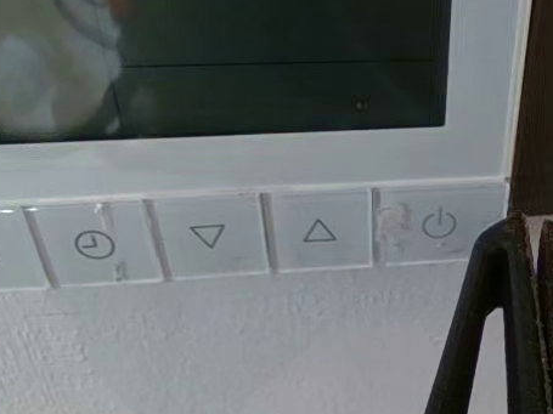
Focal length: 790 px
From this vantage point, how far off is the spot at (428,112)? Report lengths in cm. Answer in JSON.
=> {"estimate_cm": 10.9}
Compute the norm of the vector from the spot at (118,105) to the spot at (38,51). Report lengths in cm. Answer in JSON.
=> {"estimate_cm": 1.1}
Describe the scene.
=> A white wall-mounted control panel with a dark, reflective screen is seen up close. Below the screen is a row of pale buttons with symbols on them, above a textured white wall. A black gripper finger reaches in from the lower right.
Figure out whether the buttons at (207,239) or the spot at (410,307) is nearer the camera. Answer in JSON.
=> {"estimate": "buttons at (207,239)"}
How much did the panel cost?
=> Can't tell from the photo.
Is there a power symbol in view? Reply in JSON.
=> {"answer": "yes"}
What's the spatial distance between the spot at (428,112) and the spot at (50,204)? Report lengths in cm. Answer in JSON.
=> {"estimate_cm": 5.3}
